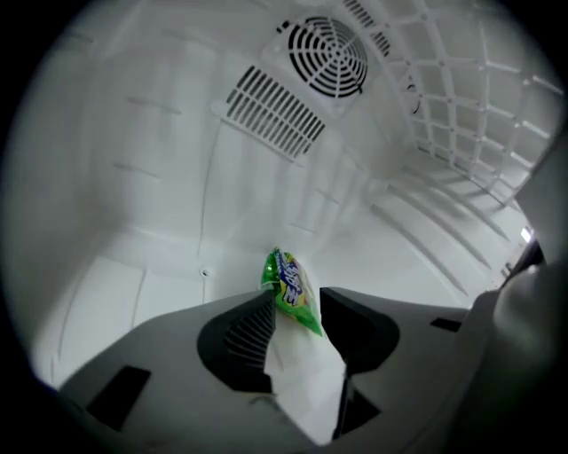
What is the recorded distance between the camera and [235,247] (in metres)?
0.155

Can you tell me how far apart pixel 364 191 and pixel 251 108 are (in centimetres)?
17.1

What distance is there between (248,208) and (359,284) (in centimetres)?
18.0

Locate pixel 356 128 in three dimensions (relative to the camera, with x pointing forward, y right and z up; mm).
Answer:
(114, 65, 97)

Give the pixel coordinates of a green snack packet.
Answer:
(289, 288)

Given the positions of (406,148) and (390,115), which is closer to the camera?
(390,115)

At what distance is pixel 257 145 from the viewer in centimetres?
9.9

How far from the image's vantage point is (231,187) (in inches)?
4.43

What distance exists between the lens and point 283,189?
0.135 m

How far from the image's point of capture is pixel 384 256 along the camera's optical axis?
6.22 inches

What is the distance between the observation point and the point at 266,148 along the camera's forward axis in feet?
0.339

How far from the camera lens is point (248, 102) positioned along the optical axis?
75 millimetres

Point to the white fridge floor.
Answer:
(159, 283)

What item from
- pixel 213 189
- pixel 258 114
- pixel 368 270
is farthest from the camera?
pixel 368 270

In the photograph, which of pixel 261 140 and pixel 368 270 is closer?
pixel 261 140

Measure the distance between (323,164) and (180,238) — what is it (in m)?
0.169

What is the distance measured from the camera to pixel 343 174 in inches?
5.82

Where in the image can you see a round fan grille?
(332, 54)

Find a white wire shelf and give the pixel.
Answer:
(466, 115)

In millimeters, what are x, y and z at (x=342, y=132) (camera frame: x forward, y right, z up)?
(114, 48, 89)

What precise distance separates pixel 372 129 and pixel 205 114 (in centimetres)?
16.0
